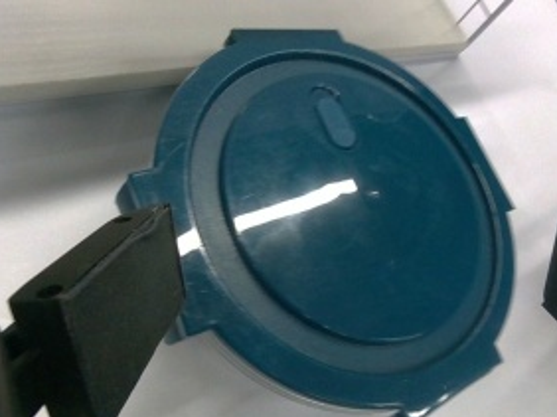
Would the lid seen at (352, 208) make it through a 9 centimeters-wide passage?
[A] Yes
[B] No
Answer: [B]
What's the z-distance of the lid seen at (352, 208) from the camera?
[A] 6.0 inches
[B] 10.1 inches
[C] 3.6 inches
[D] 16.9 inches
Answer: [A]
